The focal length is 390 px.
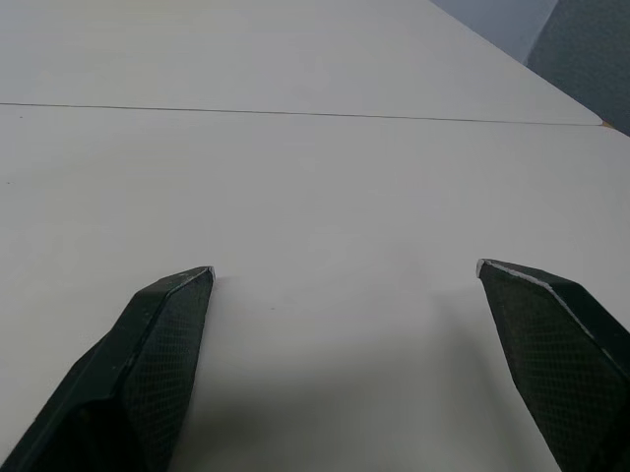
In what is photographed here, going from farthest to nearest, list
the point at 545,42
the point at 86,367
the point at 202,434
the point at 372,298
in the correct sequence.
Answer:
the point at 545,42 → the point at 372,298 → the point at 202,434 → the point at 86,367

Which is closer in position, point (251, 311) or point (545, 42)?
point (251, 311)

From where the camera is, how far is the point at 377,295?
0.12m

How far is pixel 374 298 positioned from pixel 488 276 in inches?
1.47

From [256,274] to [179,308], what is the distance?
4.6 cm

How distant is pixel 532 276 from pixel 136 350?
0.244ft

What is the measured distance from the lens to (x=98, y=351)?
0.06 meters

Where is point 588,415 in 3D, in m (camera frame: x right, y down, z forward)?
(0.045, 0.029, 0.062)

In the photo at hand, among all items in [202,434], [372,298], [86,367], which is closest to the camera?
[86,367]

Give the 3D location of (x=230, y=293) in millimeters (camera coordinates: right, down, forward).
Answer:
(-23, 17, 116)

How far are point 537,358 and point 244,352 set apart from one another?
69 millimetres

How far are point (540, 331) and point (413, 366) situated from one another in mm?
42

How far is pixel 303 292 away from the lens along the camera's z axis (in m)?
0.12

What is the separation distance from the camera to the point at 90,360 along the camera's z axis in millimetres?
60

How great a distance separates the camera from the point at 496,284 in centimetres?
9.2

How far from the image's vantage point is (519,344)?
8.2 cm

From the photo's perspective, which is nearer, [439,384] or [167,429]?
[167,429]

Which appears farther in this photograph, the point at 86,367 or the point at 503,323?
the point at 503,323

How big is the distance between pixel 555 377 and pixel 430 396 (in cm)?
3.8

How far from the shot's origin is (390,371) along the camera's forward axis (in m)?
0.11

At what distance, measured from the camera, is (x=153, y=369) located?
0.07m

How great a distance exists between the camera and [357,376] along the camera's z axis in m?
0.10

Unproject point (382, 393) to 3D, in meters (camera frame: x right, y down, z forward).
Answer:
(0.019, 0.042, 0.102)
